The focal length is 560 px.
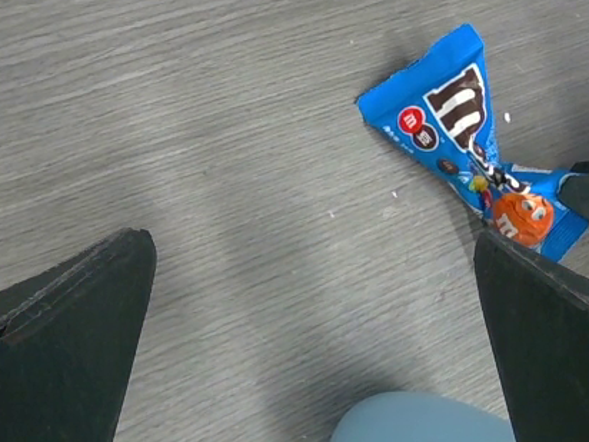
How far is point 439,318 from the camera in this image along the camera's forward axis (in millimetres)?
288

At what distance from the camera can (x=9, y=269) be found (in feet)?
0.762

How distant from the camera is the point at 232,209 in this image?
25.8 centimetres

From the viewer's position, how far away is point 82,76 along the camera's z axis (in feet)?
0.787

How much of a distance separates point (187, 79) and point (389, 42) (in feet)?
0.345

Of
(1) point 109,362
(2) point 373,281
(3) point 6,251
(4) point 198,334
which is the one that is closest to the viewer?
(1) point 109,362

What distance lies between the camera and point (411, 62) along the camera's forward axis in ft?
0.934

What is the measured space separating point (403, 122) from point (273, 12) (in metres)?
0.082

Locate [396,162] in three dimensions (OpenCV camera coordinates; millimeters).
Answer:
(52, -30, 282)

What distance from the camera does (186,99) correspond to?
252mm

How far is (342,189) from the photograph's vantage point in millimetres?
273

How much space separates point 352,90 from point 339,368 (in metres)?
0.135

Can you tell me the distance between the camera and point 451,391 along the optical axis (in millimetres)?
289

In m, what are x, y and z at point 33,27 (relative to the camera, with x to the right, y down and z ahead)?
(-0.109, -0.081, 0.234)

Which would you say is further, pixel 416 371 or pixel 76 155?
pixel 416 371

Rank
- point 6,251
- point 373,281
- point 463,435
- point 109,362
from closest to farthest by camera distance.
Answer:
point 109,362 → point 463,435 → point 6,251 → point 373,281

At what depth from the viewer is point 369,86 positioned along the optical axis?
278 mm

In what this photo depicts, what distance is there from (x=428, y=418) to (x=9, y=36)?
0.226m

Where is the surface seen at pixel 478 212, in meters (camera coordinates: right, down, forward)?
(0.093, -0.004, 0.279)

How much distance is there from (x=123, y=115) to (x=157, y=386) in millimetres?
118

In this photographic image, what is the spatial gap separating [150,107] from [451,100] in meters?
0.134

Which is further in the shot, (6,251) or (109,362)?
(6,251)

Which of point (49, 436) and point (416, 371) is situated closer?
point (49, 436)
